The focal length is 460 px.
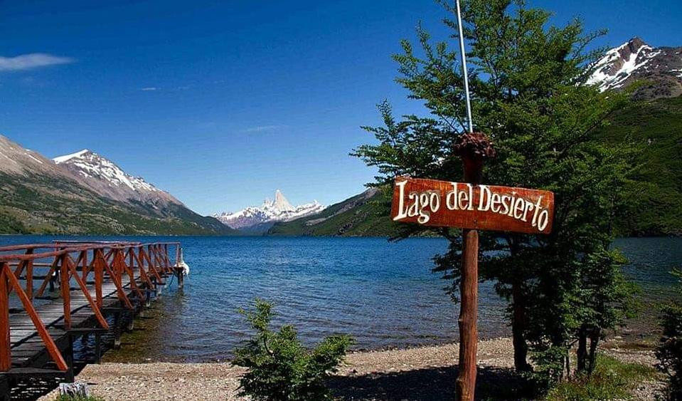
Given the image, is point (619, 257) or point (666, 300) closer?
point (619, 257)

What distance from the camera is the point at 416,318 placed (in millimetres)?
32562

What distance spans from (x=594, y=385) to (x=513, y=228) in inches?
367

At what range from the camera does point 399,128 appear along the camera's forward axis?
43.0 feet

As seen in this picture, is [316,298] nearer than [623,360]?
No

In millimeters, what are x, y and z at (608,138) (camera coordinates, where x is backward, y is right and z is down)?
(-14250, 8304, -1922)

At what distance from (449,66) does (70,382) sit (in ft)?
45.5

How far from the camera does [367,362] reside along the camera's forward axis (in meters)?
20.0

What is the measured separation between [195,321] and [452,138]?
2513 cm

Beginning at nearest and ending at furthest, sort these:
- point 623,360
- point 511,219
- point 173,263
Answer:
point 511,219 < point 623,360 < point 173,263

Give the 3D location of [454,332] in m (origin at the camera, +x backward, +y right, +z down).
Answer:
(-28.06, 6.92, 8.09)

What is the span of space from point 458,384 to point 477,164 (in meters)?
2.96

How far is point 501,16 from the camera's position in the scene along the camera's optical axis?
43.9ft

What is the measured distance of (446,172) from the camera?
12.2 metres

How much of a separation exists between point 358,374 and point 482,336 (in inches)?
483

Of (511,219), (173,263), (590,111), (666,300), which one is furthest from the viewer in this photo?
(173,263)

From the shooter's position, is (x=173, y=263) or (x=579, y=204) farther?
(x=173, y=263)

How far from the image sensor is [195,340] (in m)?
26.0

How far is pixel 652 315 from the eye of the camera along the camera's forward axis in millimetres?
30656

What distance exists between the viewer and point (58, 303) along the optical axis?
792 inches

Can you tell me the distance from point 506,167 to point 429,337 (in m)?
18.6

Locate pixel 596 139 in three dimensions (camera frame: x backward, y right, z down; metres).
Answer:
(-12.46, 6.93, -1.64)

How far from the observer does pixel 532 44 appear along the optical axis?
40.5 ft
